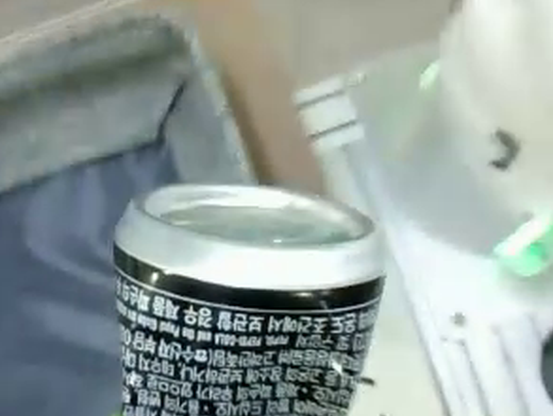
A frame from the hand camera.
Prompt: Which has the larger depth value, the surface at x=355, y=127 or the silver-and-black can @ x=242, y=381?
Response: The surface at x=355, y=127.

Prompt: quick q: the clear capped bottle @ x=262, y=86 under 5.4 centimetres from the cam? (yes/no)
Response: This image doesn't seem to have a clear capped bottle in it.

